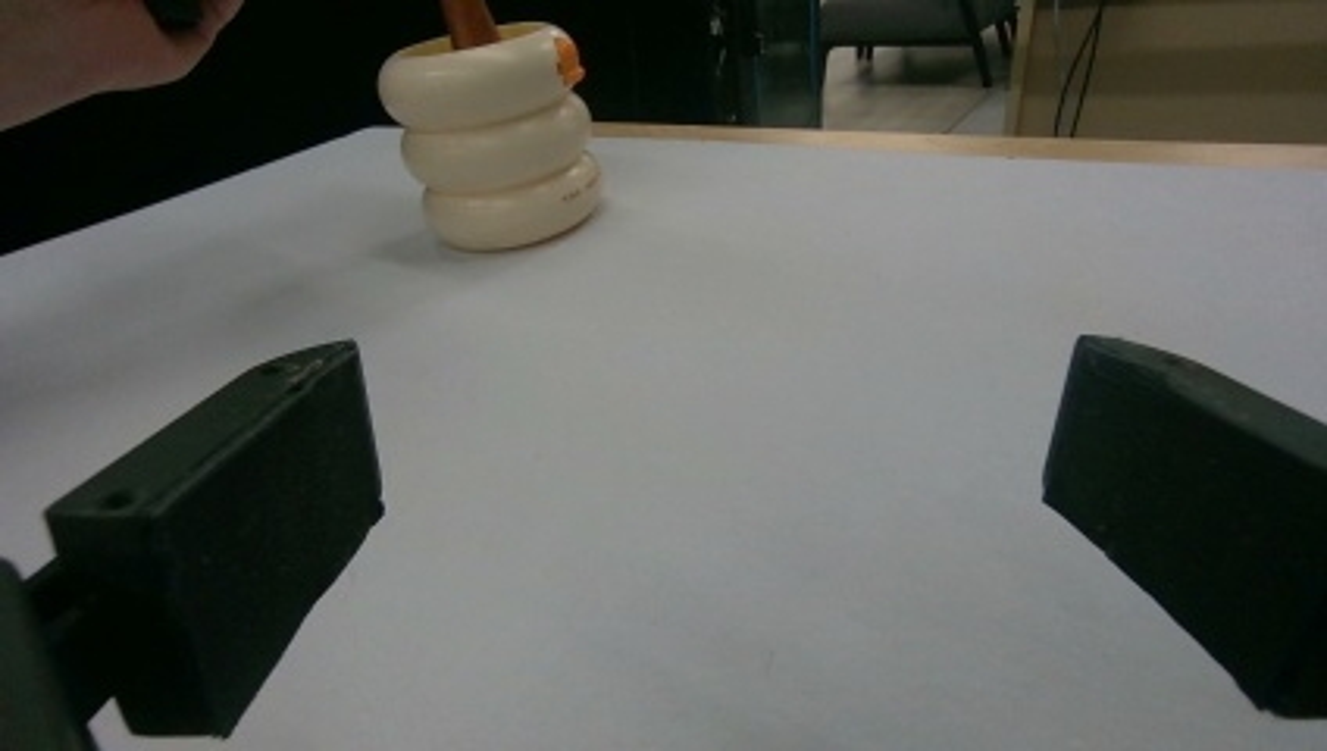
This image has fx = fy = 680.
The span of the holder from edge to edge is 3.9 inches.
